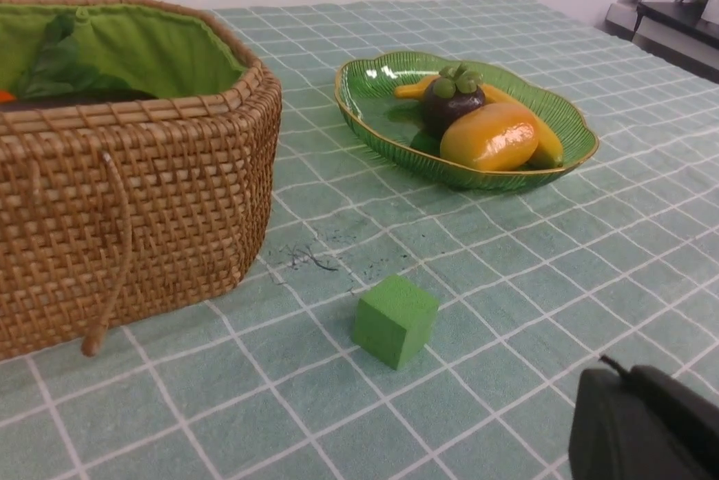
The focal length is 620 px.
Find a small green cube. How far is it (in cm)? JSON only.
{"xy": [396, 312], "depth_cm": 34.5}
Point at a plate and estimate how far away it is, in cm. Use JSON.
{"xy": [381, 116], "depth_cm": 61.8}
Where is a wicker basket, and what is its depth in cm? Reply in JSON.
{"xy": [102, 201], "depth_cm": 29.1}
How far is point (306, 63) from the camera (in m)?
0.694
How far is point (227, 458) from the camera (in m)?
0.292
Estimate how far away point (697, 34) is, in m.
1.209
